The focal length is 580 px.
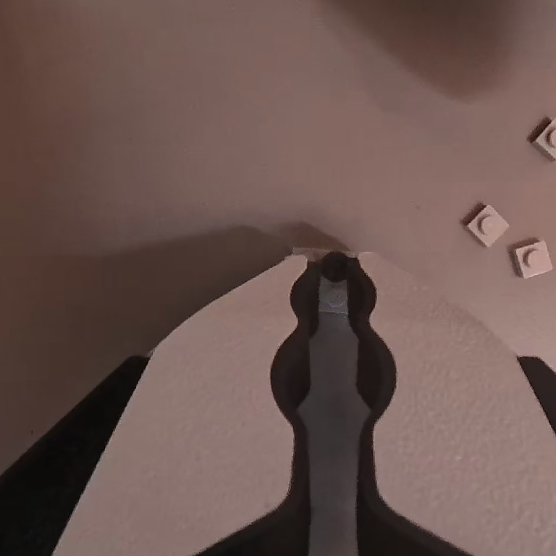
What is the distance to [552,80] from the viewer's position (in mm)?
148

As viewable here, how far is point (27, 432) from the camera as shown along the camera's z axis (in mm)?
161

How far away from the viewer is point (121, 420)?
8.5 cm

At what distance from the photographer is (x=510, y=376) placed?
87mm

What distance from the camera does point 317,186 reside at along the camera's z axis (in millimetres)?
154

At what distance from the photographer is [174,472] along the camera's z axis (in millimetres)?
76

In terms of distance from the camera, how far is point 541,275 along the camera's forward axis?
5.86 inches

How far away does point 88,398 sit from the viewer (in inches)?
3.54
